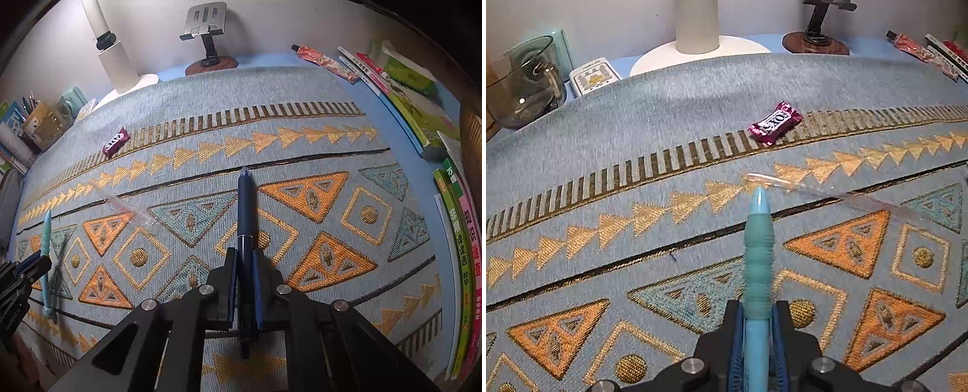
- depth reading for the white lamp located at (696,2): 255 millimeters
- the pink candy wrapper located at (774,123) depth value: 226 millimeters
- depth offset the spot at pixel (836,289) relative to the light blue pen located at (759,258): 38 millimeters
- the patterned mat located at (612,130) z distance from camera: 245 millimeters
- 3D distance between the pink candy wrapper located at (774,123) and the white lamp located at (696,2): 164 millimeters
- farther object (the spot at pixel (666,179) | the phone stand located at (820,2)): The phone stand located at (820,2)
